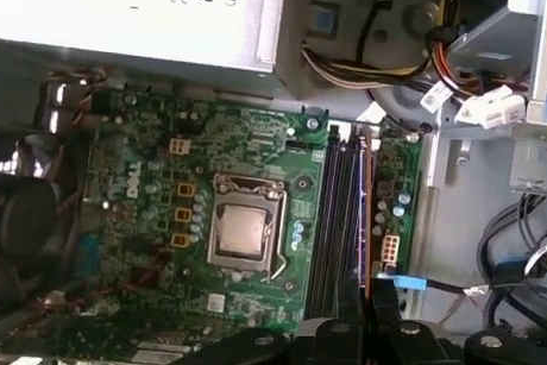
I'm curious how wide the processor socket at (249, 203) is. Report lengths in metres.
The processor socket at (249, 203): about 0.049 m.
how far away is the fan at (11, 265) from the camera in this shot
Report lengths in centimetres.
Around 23.1 cm.
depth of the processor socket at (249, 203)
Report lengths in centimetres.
Approximately 33.4 cm.
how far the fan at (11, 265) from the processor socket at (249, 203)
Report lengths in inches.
Straight line: 5.8 in.
